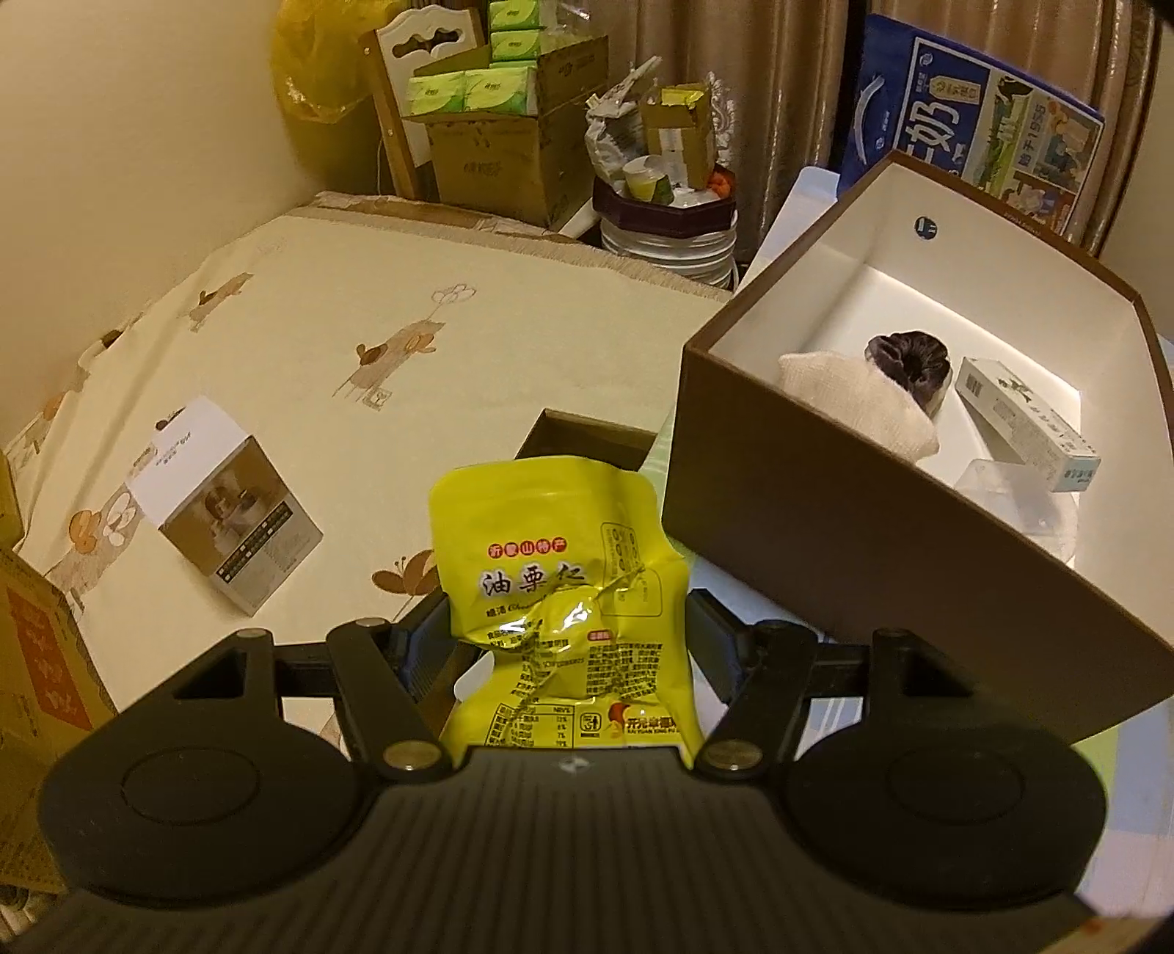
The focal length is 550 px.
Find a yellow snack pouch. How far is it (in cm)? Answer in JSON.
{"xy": [560, 568], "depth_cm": 12.5}
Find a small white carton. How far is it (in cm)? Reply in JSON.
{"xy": [988, 385], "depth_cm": 27.8}
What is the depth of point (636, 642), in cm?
12.3
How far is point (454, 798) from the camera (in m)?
0.05
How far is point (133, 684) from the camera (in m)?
0.46
